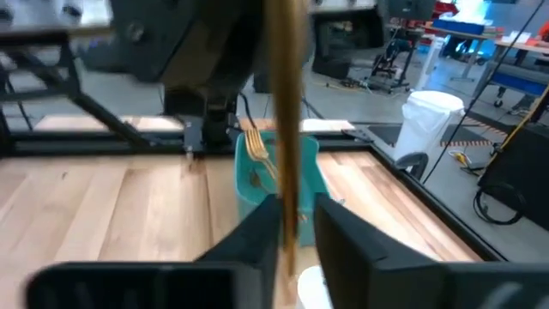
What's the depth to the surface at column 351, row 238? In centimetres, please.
About 6.9 cm
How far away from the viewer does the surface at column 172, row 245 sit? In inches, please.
About 14.1 in
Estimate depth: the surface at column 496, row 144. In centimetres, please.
About 317.3 cm
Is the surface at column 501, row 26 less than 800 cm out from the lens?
Yep
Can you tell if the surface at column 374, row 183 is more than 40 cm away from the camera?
Yep
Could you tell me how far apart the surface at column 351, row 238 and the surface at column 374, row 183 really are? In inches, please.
About 20.6 in
